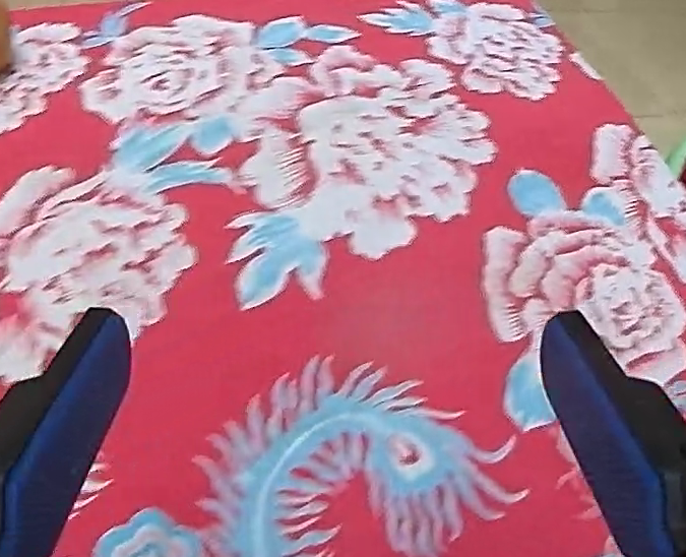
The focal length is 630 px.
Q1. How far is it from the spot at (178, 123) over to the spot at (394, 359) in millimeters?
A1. Somewhere around 191mm.

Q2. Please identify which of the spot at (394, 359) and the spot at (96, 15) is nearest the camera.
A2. The spot at (394, 359) is nearer the lens.

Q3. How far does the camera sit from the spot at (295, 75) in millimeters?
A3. 390mm or so.

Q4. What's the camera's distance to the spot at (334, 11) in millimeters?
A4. Approximately 447mm.

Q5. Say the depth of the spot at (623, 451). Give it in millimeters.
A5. Looks like 82mm.

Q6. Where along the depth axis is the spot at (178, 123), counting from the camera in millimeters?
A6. The depth is 352mm.

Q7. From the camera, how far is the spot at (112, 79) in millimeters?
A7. I'd estimate 373mm.

